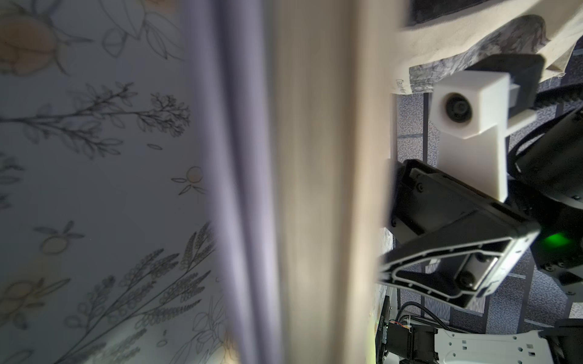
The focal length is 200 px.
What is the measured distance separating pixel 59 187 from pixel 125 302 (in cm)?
4.8

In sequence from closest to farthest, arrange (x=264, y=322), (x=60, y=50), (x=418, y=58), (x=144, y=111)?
(x=60, y=50) → (x=144, y=111) → (x=264, y=322) → (x=418, y=58)

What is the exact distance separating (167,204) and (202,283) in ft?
0.150

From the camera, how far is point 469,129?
126 millimetres

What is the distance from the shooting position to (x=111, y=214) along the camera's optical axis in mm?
79

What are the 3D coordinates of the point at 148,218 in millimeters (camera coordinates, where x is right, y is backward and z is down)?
(-62, -90, 15)

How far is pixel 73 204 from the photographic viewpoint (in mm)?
71

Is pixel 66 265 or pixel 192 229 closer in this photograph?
pixel 66 265

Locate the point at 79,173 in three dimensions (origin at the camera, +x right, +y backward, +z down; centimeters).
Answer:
(-7.3, -7.2, -0.3)

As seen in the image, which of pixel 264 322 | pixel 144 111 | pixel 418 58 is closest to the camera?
pixel 144 111

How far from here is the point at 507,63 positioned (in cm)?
12.3

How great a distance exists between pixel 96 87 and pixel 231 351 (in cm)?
14.6

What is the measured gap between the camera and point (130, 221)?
84 millimetres

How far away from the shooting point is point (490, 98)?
0.375 feet

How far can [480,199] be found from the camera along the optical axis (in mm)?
138

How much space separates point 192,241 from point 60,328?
1.90 inches

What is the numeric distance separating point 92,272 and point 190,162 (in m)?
0.054

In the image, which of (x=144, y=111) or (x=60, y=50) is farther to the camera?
(x=144, y=111)

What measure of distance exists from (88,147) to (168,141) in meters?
0.027

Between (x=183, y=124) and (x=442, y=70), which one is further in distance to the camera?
(x=442, y=70)

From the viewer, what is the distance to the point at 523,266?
60.7 centimetres

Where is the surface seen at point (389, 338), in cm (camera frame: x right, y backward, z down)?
(25.5, -53.1, 38.1)

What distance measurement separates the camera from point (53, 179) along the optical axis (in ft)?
0.219
